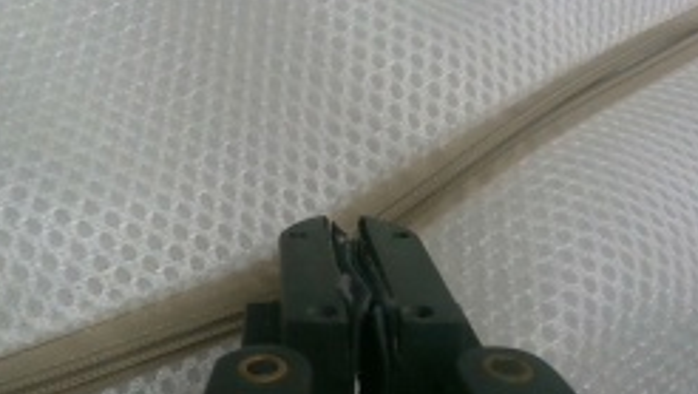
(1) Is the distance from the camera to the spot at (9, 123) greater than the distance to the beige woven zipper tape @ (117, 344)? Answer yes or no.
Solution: Yes
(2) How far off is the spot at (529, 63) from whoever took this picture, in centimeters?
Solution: Around 15.5cm.
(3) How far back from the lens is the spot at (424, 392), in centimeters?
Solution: That's 7.4cm.
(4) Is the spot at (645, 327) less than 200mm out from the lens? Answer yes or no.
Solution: Yes
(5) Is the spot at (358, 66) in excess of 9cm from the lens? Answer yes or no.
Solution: Yes
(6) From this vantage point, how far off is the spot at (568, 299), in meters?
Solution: Looks like 0.111m.
